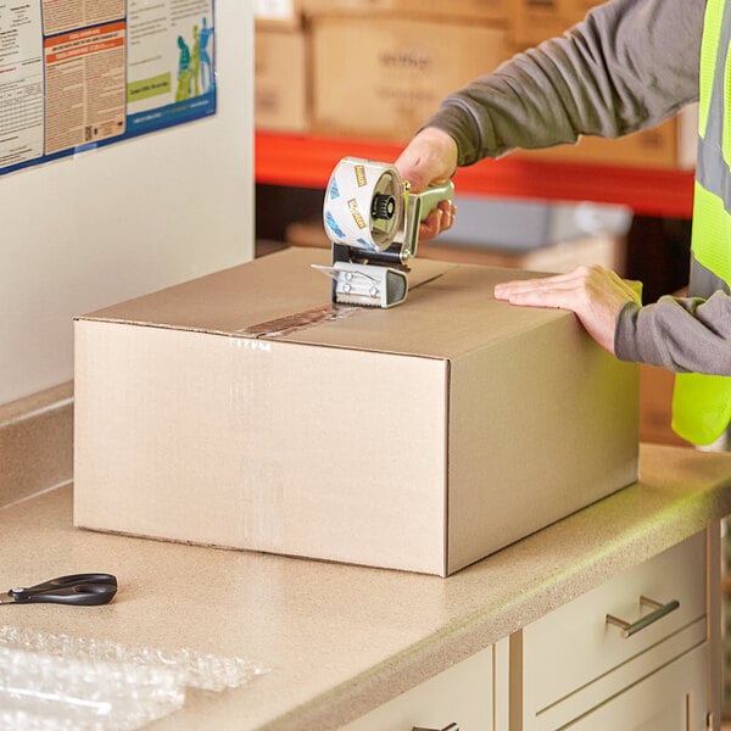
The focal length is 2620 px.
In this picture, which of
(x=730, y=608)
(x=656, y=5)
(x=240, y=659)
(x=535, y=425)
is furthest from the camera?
(x=730, y=608)

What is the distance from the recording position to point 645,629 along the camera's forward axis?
270 cm

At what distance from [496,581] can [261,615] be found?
23cm

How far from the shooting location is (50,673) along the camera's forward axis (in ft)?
6.62

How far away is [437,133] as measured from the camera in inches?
113

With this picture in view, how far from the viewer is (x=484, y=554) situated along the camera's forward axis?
2389mm

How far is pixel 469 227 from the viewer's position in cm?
615

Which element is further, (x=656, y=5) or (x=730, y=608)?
(x=730, y=608)

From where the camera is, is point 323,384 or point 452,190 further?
point 452,190

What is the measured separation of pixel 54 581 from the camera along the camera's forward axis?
2.28 meters

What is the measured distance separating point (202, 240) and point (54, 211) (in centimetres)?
43

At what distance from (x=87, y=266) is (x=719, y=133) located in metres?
0.73

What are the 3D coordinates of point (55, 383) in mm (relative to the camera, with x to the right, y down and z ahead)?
(-342, 19, 2890)

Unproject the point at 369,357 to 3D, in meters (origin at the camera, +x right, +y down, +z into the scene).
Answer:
(0.00, -0.01, 2.26)

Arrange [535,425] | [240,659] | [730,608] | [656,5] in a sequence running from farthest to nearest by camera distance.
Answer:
[730,608] → [656,5] → [535,425] → [240,659]

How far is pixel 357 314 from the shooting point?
2.46 m

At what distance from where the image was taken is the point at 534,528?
2493 mm

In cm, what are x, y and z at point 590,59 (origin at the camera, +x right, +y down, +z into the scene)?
(26, -35, 300)

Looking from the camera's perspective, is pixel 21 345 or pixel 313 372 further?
pixel 21 345

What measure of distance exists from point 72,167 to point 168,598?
2.38ft

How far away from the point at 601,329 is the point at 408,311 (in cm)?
18

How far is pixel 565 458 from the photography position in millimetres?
2539

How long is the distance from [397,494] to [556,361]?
26 cm
